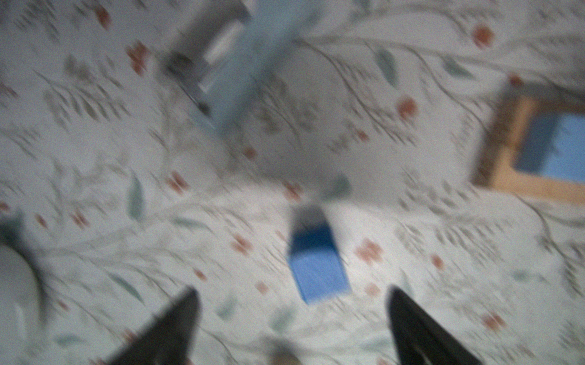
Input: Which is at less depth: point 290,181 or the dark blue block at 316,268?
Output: the dark blue block at 316,268
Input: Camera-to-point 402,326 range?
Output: about 8.2 centimeters
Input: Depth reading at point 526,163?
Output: about 11.0 centimeters
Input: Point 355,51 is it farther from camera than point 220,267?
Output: nope
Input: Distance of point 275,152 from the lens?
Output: about 13.9 centimeters
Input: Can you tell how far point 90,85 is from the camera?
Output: about 14.0 centimeters
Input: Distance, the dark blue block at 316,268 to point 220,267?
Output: about 8.1 centimeters
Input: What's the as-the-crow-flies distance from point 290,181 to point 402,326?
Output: about 9.3 centimeters
